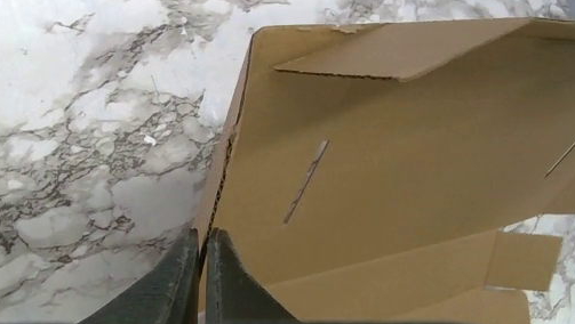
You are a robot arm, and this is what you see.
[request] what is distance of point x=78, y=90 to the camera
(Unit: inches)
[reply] approx. 11.7 inches
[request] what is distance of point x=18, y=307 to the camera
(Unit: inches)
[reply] approx. 10.0 inches
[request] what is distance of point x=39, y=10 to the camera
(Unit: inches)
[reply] approx. 11.5 inches
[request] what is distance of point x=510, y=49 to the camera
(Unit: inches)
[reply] approx. 9.0 inches
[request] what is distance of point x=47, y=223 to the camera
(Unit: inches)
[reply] approx. 10.7 inches
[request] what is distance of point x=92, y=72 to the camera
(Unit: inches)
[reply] approx. 12.0 inches
